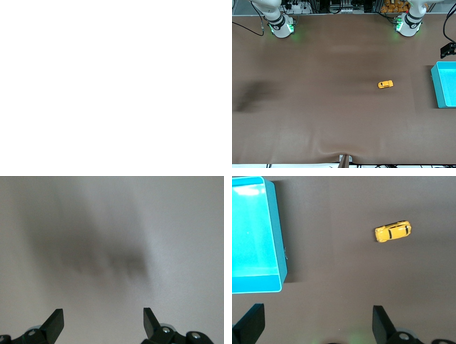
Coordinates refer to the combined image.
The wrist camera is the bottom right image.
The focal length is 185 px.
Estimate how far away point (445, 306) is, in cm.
63.9
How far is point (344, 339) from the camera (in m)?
0.693
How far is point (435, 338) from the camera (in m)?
0.676
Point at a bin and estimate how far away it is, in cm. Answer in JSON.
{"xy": [276, 235], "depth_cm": 54.0}
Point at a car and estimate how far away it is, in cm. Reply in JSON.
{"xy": [393, 231], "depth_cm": 54.0}
